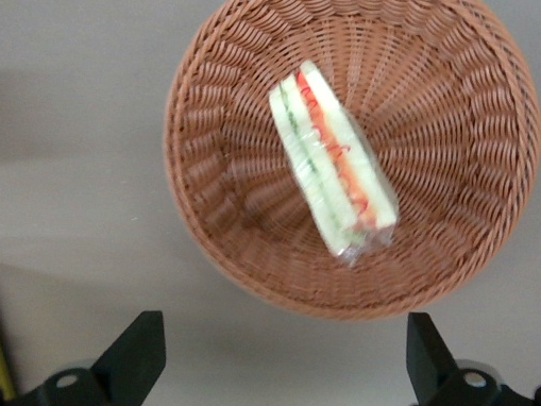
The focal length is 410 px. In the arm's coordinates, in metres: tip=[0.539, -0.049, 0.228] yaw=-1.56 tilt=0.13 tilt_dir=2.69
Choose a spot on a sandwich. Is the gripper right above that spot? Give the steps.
Sandwich: pixel (333, 171)
Going straight down, the gripper lands at: (310, 215)
Offset right in the picture ≈ 0.015 m
Offset up in the picture ≈ 0.027 m
Picture right, in the arm's axes = (cos(yaw), sin(yaw)) = (cos(-1.56), sin(-1.56)) = (0.011, -1.000)
Picture up, in the arm's axes = (-sin(yaw), cos(yaw)) = (1.000, 0.011)
Move = offset right × picture right + offset up × picture up = 0.015 × (0.011, -1.000) + 0.027 × (1.000, 0.011) = (0.027, -0.015) m
Target = tip + move = (0.539, -0.049) + (0.027, -0.015) = (0.566, -0.064) m
Length of the move = √(0.027² + (-0.015)²) = 0.031 m
Lined up (within 0.02 m)? 0.031 ≥ 0.02, so no
